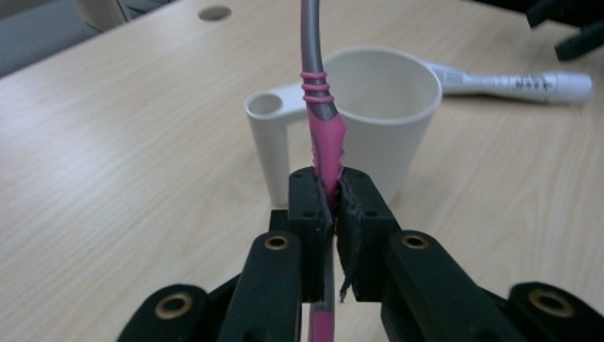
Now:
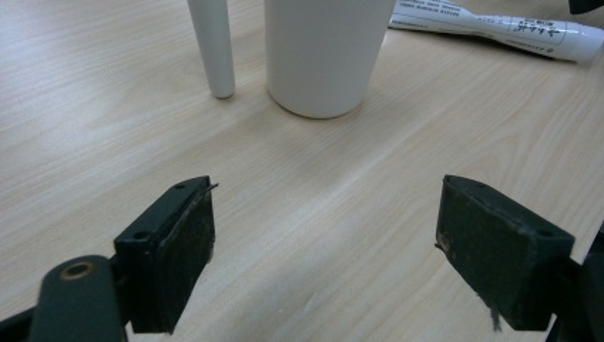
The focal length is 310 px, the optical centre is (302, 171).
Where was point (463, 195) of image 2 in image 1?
on the gripper
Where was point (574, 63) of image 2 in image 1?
[568, 104]
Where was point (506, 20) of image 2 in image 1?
[504, 81]
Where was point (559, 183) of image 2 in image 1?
[580, 236]
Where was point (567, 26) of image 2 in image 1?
[557, 77]
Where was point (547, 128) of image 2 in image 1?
[559, 181]
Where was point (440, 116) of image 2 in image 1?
[467, 185]
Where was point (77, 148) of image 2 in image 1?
[179, 280]
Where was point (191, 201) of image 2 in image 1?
on the gripper
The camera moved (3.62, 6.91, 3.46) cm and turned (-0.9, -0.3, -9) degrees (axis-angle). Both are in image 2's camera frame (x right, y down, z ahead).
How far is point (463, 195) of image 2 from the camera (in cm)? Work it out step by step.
In image 1: it moves with the camera, so can't triangulate
Estimated depth ~ 8.3 cm
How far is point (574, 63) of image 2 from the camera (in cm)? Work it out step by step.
In image 1: (568, 104)
Lens distortion: small
Corrected for the turn = (568, 104) rotated by (0.9, 0.3, 9) degrees = (579, 142)
Disparity in y = 142 - 63 = 79 px
Pixels from centre = 142 - 171 = -29 px
Depth = (focal length * move down - pixels from centre * move ahead) / disparity = (310 * 6.91 - (-29) * 3.46) / 79 = (2142.1 - (-100.34)) / 79 = 2242.44 / 79 = 28.4 cm
